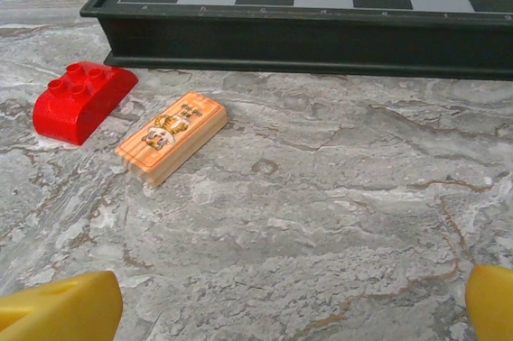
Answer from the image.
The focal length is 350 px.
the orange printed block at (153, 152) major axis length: 2.4 in
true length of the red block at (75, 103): 2.2 in
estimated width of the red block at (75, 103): 1.4 in
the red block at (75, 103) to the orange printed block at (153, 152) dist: 2.5 in
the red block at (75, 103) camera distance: 8.1 in
